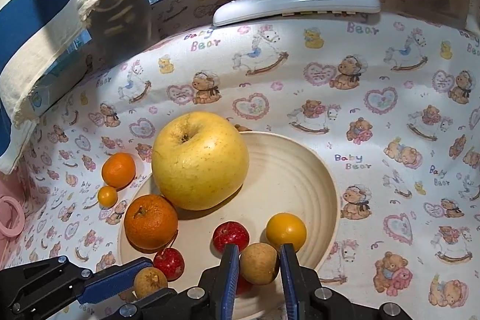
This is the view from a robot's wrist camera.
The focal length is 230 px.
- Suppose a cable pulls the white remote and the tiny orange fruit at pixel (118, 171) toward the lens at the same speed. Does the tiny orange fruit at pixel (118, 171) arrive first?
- No.
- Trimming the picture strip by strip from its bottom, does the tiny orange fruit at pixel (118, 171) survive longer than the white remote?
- No.
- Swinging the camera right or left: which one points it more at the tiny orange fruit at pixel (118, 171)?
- Left.
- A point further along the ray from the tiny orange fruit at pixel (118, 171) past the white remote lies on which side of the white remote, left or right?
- Right.
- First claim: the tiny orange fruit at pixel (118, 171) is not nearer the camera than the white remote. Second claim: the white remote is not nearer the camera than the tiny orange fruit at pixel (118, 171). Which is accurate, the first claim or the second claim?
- The first claim.
